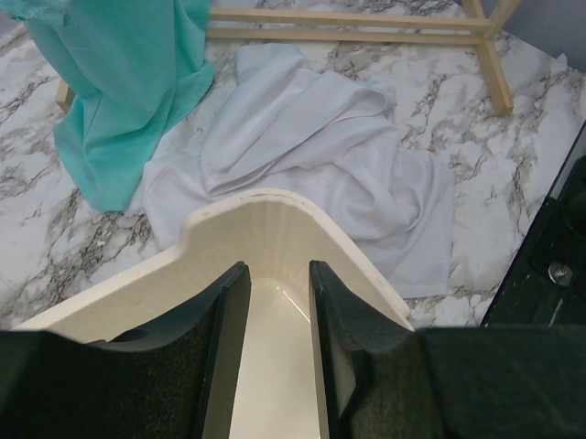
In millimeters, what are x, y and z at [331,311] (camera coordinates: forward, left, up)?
(91, -9, -22)

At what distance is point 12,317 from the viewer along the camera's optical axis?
1.212ft

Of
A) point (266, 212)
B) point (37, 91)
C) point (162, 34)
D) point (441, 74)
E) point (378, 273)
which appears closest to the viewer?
point (378, 273)

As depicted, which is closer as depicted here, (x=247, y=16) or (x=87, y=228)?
(x=87, y=228)

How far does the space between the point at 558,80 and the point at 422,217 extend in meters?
0.357

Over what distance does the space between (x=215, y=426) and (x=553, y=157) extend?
573mm

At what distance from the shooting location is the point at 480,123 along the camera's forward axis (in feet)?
1.664

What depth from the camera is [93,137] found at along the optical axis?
414mm

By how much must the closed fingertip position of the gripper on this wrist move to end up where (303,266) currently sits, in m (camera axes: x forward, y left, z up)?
(0.146, -0.013, -0.016)

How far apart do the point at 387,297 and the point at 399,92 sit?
395mm

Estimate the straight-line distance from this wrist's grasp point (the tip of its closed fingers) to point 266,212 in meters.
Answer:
0.094

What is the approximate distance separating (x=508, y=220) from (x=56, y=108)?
0.603 m

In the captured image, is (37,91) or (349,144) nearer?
(349,144)

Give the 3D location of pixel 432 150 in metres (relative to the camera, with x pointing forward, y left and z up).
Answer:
(0.485, -0.185, 0.100)

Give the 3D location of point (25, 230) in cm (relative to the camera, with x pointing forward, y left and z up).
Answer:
(40.3, 30.8, -0.7)

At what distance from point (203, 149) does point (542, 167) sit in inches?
17.85

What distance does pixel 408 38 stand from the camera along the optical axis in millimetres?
536

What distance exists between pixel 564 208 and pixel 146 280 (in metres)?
0.501

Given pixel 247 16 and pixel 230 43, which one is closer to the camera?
pixel 247 16

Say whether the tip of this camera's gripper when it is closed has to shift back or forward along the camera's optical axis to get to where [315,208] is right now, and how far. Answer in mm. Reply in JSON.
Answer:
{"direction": "forward", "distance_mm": 77}

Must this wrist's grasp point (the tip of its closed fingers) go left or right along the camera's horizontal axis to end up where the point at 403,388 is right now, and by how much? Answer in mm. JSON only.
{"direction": "right", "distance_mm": 20}

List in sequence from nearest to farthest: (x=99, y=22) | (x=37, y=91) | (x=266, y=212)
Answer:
(x=266, y=212), (x=99, y=22), (x=37, y=91)

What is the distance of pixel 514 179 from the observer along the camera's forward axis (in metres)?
0.478

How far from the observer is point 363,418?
6.1 cm

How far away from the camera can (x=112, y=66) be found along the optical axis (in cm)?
34.9

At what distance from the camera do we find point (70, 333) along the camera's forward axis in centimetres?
24.6

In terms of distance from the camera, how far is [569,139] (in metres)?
0.509
